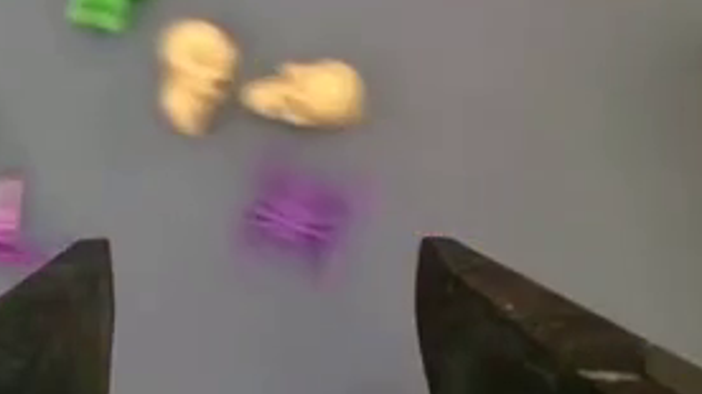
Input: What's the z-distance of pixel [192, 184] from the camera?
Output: 18.8 cm.
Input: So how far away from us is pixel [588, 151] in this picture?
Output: 19.9 cm.
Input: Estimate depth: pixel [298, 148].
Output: 19.0 cm.
